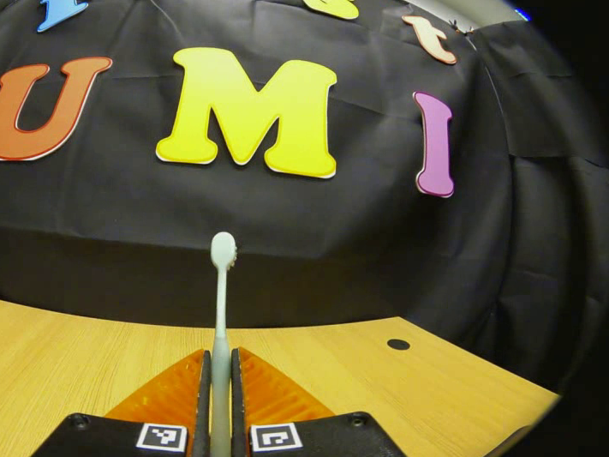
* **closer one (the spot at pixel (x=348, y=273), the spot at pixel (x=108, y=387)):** the spot at pixel (x=108, y=387)
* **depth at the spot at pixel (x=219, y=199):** 429 millimetres
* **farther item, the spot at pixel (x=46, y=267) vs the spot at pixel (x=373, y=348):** the spot at pixel (x=373, y=348)
